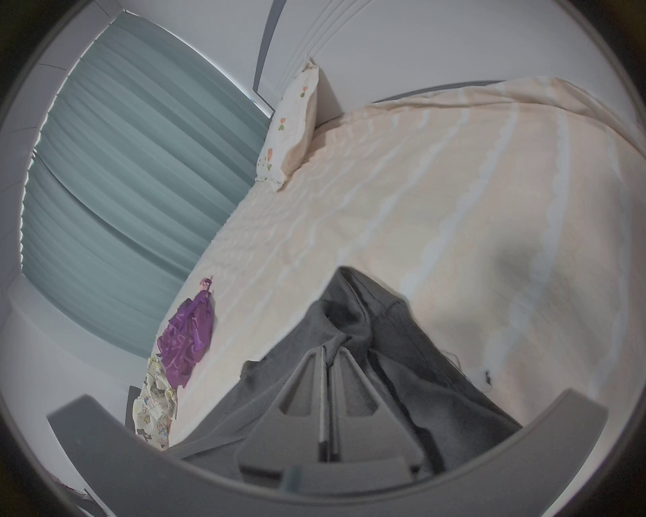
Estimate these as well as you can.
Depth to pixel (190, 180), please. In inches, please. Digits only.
43.9
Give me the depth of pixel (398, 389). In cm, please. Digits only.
8.3
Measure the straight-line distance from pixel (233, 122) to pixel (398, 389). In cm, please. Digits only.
168.2
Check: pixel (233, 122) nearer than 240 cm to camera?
yes
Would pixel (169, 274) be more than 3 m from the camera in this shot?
no
